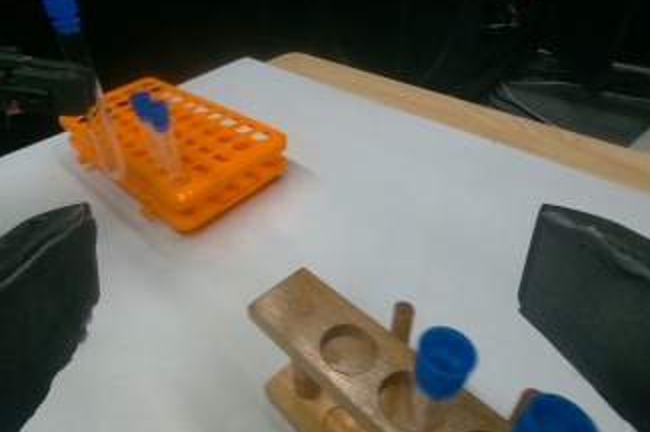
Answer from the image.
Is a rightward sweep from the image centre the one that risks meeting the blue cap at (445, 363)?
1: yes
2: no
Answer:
1
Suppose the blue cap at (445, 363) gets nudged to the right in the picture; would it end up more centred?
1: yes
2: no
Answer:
2
